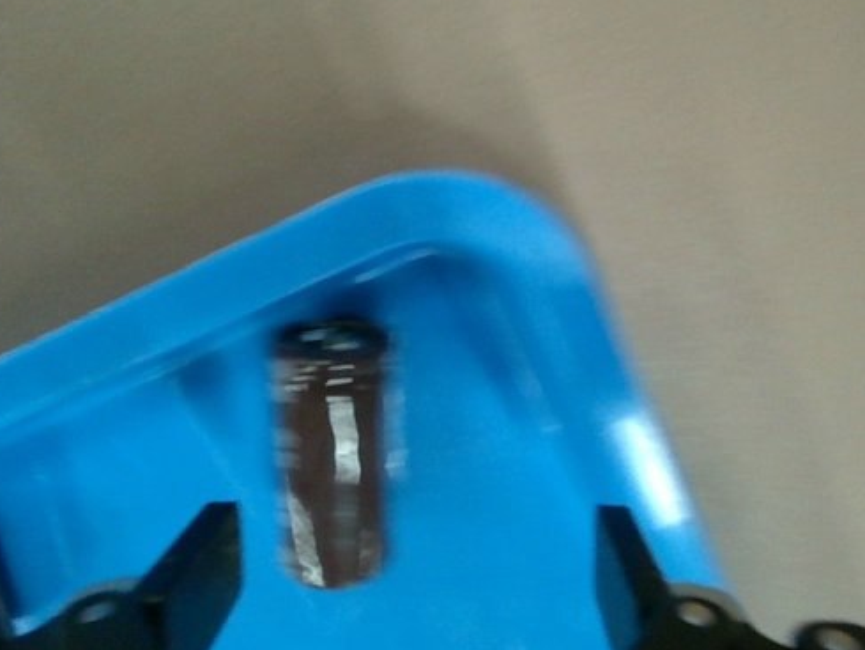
Relative to the TCP, is the dark brown cylindrical capacitor at pixel (326, 362) off to the right?
Answer:
No
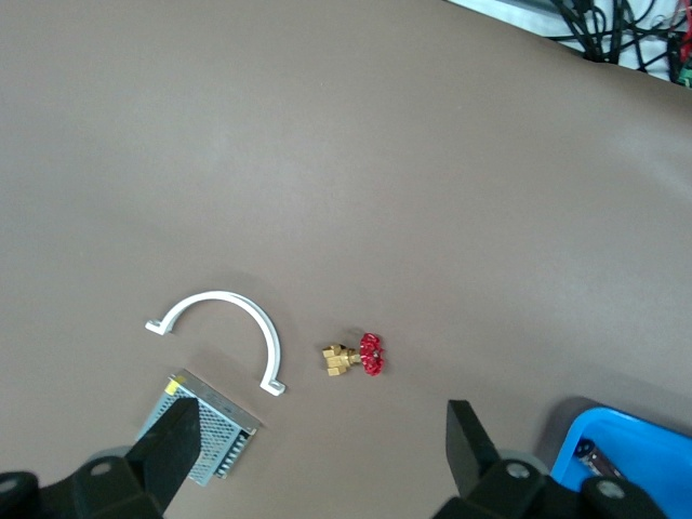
Relative to the TCP, is the white curved clamp off to the right?
Answer:
No
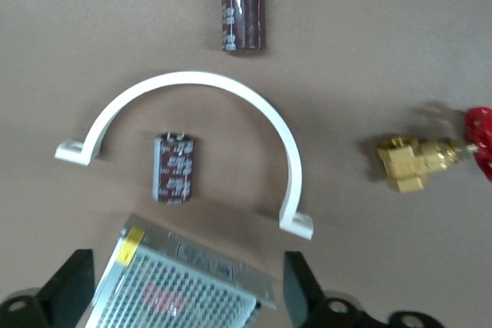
Relative to the TCP, is the capacitor at pixel (173, 147) off to the right?
Answer:
No
